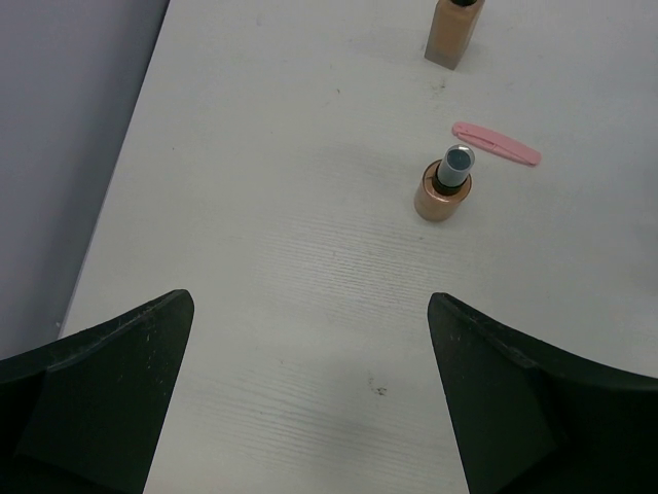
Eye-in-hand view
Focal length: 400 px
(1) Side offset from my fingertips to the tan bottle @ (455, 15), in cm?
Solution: 10.6 right
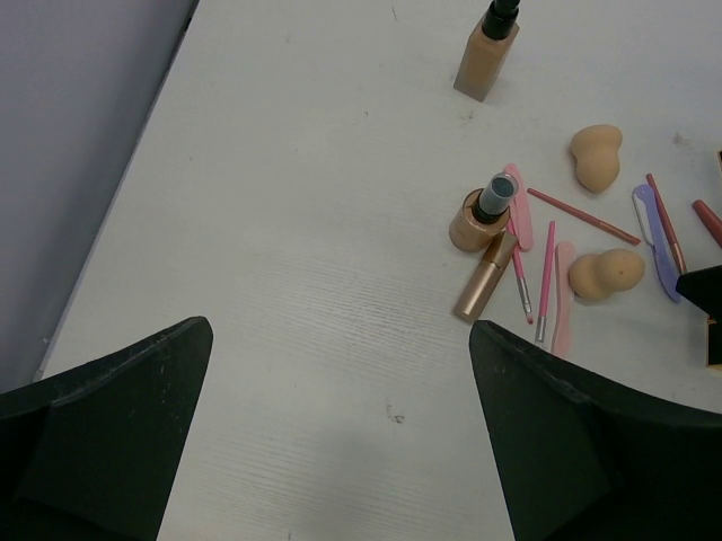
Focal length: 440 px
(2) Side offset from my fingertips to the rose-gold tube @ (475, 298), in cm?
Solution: 9.8 right
